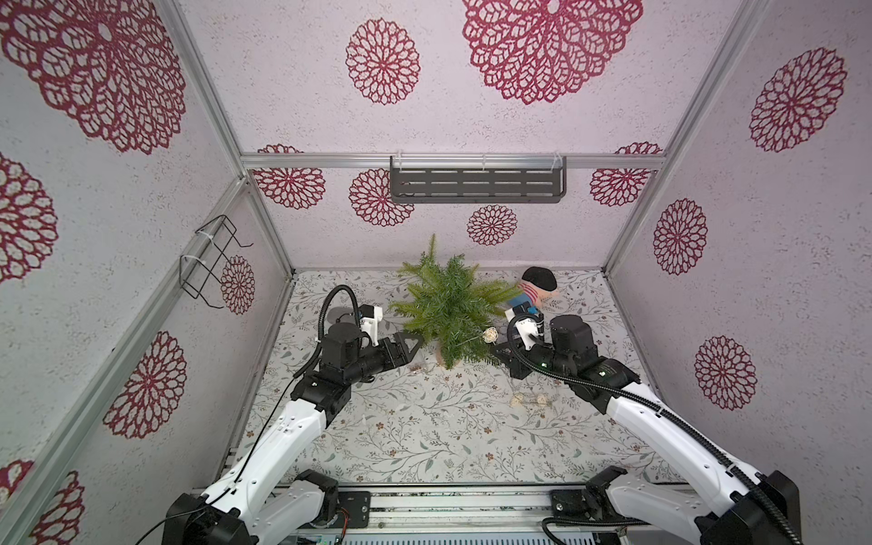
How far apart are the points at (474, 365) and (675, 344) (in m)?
0.565
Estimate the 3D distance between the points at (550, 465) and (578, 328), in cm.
43.1
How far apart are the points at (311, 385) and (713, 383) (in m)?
0.931
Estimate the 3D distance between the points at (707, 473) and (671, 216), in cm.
78.5
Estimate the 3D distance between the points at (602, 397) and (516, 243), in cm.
76.3
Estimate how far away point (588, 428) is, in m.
0.876
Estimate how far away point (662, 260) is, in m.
1.009
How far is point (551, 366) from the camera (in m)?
0.643
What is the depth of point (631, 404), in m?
0.509
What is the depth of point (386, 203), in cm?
107.3
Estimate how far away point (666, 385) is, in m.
0.990
